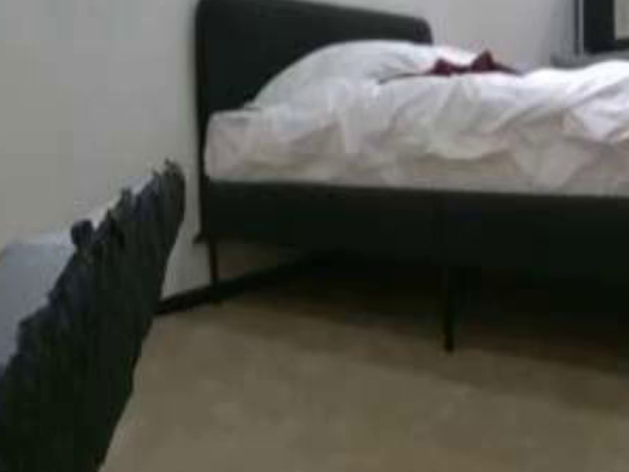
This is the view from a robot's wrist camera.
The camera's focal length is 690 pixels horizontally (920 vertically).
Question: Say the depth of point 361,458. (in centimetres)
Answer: 136.2 centimetres

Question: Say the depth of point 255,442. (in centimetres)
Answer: 147.2 centimetres

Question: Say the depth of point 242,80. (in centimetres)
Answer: 260.7 centimetres

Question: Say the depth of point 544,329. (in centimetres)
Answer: 197.7 centimetres

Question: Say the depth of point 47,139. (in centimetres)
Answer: 213.1 centimetres

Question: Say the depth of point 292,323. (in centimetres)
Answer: 225.4 centimetres

